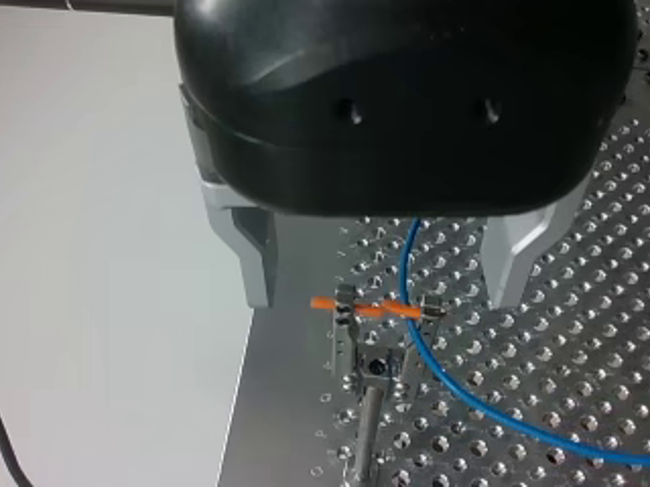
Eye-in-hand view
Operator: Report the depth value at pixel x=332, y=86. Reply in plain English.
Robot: Maybe 0.075 m.
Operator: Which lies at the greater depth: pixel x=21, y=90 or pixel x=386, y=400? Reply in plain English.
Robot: Pixel x=21, y=90 is farther.
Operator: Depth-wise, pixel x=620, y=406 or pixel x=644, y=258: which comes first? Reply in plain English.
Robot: Looks like pixel x=620, y=406.
